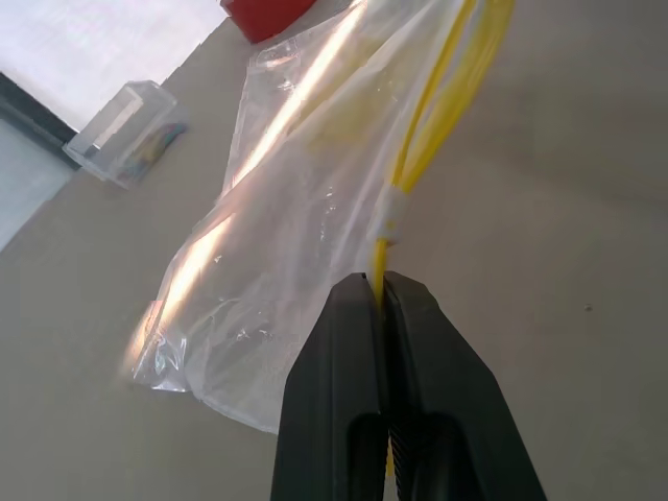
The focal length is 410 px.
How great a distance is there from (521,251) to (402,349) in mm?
77

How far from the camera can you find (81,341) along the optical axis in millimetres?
273

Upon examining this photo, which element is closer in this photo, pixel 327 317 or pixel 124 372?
pixel 327 317

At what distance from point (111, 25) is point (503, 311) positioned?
84.0 centimetres

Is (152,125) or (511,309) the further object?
(152,125)

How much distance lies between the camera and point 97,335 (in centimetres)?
26.5

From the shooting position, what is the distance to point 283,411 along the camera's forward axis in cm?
6.3

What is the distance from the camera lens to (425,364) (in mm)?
66

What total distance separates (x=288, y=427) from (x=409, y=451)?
21 millimetres

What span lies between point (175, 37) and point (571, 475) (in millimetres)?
883

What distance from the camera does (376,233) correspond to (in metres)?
0.108

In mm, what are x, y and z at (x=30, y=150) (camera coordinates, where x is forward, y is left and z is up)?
(725, 535, 185)

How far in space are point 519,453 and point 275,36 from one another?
1.505ft

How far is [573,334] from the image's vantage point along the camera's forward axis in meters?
0.107

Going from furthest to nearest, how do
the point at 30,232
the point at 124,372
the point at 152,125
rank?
the point at 30,232
the point at 152,125
the point at 124,372

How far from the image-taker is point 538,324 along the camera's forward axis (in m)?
0.113

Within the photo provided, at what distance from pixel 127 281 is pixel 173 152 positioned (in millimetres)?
154

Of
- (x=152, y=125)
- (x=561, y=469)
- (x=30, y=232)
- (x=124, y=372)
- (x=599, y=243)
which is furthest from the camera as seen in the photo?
(x=30, y=232)

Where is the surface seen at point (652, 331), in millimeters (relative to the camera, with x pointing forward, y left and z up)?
(98, -76, -18)

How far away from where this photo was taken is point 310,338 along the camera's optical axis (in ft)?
0.243

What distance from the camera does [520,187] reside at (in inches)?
5.54

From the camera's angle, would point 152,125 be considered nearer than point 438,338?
No

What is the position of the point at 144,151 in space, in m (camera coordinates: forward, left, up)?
(0.389, 0.178, 0.097)
